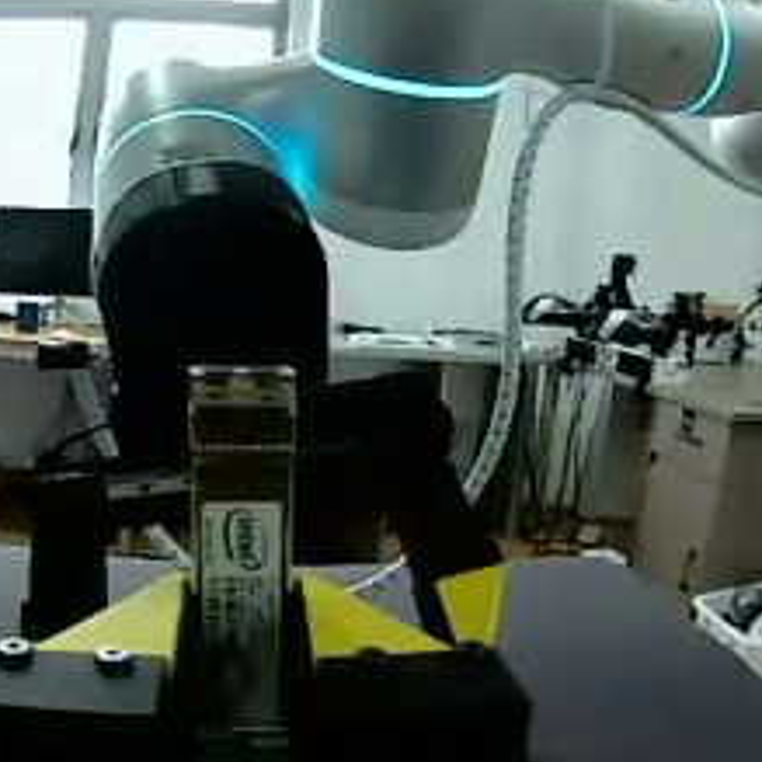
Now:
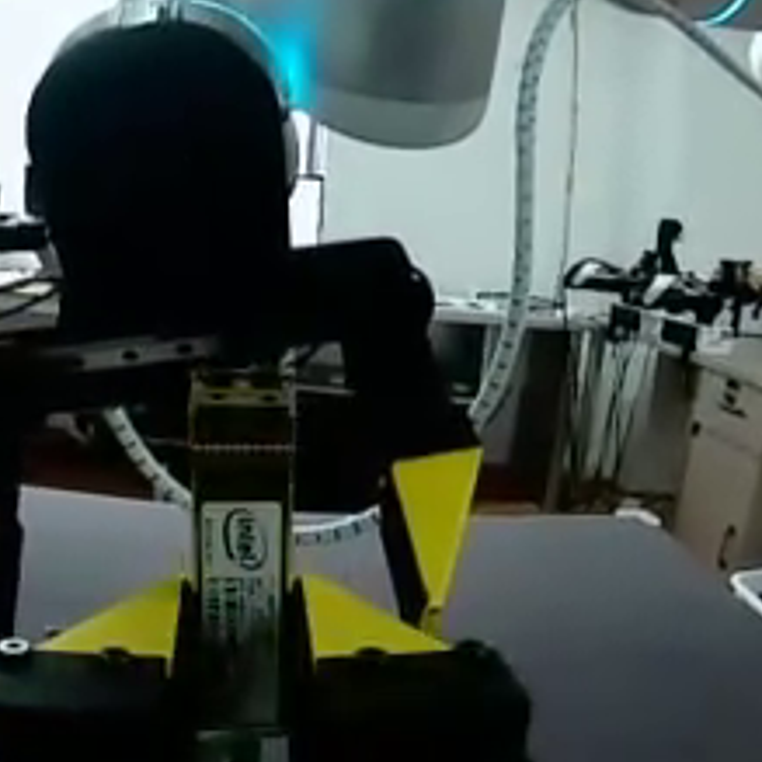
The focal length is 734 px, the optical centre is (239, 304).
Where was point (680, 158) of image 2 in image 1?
[631, 191]
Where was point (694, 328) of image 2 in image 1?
[649, 361]
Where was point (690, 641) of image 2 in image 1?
[665, 672]
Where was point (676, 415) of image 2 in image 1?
[634, 445]
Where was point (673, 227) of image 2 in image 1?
[626, 262]
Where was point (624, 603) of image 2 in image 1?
[600, 640]
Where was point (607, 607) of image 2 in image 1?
[584, 644]
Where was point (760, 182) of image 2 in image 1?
[711, 213]
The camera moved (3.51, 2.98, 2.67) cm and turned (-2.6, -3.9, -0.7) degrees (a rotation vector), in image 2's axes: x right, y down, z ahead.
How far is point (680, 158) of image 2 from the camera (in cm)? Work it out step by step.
Match in image 1: (631, 191)
Lens distortion: too large to triangulate
Estimated depth: about 267.0 cm
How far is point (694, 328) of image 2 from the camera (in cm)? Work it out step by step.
Match in image 1: (649, 361)
Lens distortion: too large to triangulate
Estimated depth: about 185.6 cm
